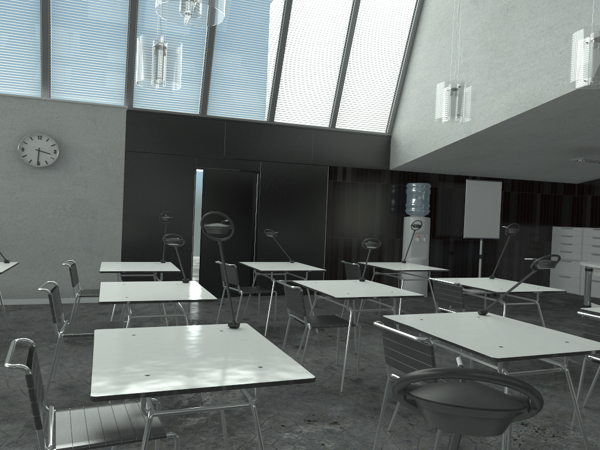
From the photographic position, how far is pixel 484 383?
3859 millimetres

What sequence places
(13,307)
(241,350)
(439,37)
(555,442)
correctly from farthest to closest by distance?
(439,37) > (13,307) > (555,442) > (241,350)

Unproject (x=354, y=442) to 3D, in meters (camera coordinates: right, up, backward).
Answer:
(0.29, -1.17, -2.79)

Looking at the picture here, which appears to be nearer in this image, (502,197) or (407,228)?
(407,228)

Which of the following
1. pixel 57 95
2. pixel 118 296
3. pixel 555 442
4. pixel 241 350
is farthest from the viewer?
pixel 57 95

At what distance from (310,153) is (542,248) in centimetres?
483

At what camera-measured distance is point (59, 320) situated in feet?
18.1

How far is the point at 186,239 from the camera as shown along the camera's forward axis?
23.7ft

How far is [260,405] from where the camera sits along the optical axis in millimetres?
3275

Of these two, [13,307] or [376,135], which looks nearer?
[13,307]

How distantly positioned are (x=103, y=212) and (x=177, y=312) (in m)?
1.66

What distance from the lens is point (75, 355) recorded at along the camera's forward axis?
4.23 meters

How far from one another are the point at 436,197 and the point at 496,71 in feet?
9.28

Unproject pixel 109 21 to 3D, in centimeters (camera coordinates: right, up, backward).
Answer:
(-240, 255, -653)

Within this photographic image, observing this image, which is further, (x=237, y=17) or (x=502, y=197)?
(x=502, y=197)

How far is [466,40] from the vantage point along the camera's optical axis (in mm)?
6727

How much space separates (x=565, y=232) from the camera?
30.3ft

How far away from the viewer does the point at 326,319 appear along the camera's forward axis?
3976 millimetres

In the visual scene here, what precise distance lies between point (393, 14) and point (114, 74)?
407 cm

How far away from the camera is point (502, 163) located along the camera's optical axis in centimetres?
802

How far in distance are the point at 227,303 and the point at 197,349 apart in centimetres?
491

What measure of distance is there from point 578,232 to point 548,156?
212cm

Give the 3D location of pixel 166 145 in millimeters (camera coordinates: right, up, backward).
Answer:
(-1824, 1090, -7079)
